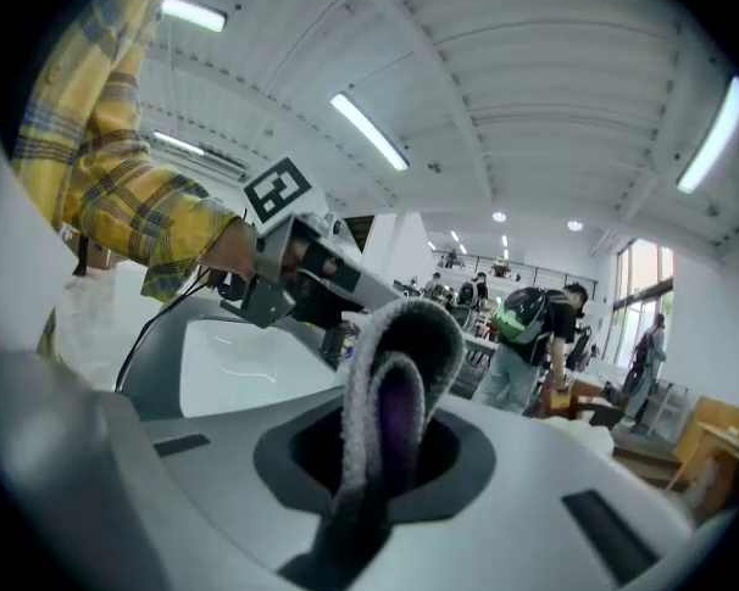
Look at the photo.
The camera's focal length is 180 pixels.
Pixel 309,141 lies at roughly 2.40 metres from the camera.
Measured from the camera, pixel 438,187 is 2.71 metres away.
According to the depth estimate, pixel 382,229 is 4.21 metres from the camera.
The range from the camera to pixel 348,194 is 4.00 metres.
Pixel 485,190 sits 2.08 metres from the camera.
